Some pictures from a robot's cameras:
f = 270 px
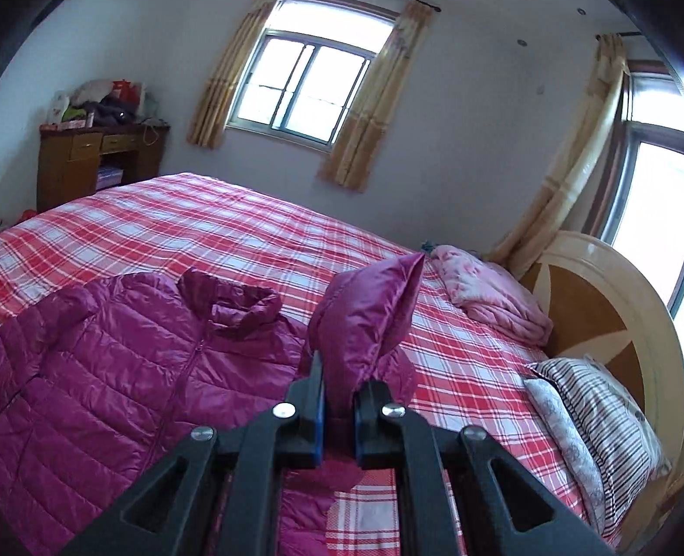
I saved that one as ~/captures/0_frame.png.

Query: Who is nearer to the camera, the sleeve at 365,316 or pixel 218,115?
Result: sleeve at 365,316
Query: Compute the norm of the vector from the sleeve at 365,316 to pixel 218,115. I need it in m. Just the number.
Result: 2.32
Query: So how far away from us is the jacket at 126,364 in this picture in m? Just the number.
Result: 0.24
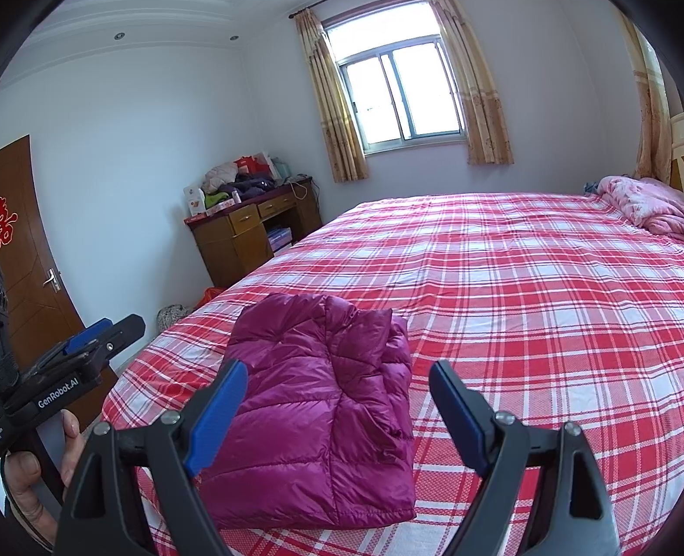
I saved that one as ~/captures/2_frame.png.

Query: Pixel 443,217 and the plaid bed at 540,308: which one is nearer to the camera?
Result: plaid bed at 540,308
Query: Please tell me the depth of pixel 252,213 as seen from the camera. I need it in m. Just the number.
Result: 1.91
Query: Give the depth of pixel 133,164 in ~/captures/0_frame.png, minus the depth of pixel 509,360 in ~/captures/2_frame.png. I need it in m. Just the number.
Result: 1.28
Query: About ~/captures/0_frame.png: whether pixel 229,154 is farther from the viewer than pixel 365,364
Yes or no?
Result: yes
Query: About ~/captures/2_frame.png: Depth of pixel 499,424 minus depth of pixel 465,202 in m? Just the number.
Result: -1.02
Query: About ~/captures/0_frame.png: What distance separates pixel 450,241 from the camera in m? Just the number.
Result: 2.13
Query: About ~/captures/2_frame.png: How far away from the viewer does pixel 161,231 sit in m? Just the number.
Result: 1.76
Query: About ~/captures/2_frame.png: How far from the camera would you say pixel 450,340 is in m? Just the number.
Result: 0.36
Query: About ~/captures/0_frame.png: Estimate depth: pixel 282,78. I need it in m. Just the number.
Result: 1.75
